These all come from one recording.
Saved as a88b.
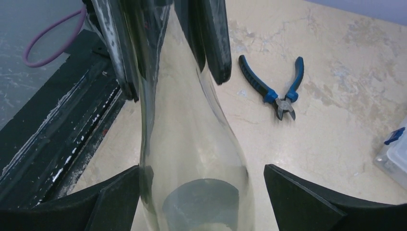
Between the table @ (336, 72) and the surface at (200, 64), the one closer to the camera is the surface at (200, 64).
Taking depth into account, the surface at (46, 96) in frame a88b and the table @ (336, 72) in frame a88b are 52.2 centimetres apart.
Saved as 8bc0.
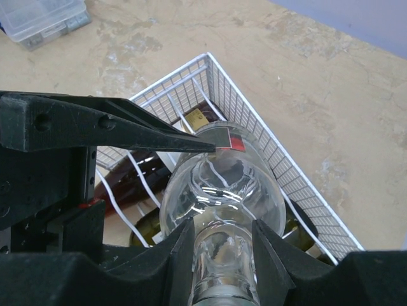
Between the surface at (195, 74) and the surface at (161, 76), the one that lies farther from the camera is the surface at (161, 76).
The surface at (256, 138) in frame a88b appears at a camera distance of 32.8 centimetres.
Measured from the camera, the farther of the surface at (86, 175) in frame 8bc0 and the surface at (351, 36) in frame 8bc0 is the surface at (351, 36) in frame 8bc0.
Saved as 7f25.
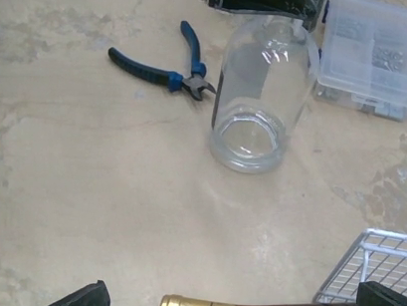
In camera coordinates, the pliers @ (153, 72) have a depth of 56.4 centimetres.
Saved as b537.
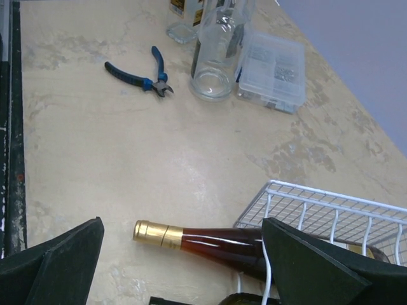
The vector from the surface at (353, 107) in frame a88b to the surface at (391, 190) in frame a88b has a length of 14.4 centimetres.
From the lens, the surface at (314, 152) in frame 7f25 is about 52.4 centimetres away.
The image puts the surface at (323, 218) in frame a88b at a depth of 7.5 centimetres.
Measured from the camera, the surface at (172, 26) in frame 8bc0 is 52.2 centimetres away.
